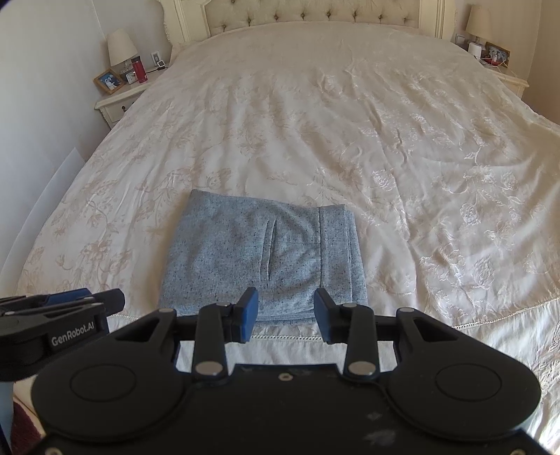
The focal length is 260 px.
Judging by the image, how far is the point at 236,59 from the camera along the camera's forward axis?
99.1 centimetres

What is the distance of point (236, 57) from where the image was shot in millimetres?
1007

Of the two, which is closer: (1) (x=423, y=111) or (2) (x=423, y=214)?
(2) (x=423, y=214)

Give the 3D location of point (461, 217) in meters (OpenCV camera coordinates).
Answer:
(0.342, -0.023, 0.411)

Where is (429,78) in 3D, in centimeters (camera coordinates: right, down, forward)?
(54.7, -56.6, 73.7)

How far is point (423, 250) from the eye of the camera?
0.383 metres

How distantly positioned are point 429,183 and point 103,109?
1.884 m

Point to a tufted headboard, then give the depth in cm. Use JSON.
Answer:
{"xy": [314, 13], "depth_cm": 115.3}

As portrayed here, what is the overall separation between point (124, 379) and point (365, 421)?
5.4cm

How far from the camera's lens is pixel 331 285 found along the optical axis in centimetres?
34.4

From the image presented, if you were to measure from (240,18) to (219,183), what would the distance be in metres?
1.386

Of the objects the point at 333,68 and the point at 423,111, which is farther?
the point at 333,68

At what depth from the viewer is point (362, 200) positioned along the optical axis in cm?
45.7

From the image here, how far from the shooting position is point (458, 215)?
0.415 m

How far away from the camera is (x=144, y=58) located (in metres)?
1.347

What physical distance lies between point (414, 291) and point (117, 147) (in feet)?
2.909

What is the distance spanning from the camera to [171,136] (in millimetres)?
666

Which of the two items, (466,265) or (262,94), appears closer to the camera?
(466,265)
